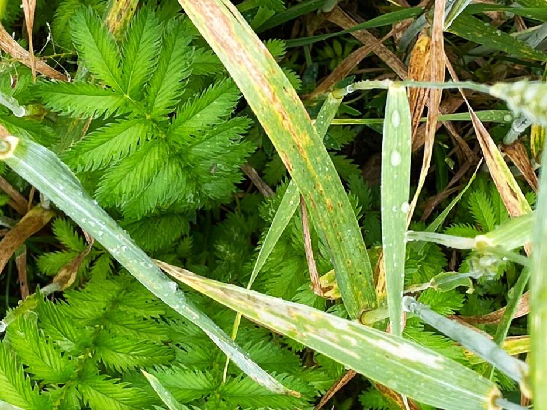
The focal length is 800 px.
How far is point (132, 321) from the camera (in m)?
0.298
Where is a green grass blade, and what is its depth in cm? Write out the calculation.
Pixel: (121, 246)
Opposite edges: (13, 142), (291, 393)
Span in pixels = √((291 - 13)² + (393 - 142)²) = 375 px
Actual span ≈ 10.9 cm
Distance from the camera = focal length × actual span / span in pixels = 800 × 10.9 / 375 = 23.3 cm
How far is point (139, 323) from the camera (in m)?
0.298
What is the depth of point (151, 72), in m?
0.275
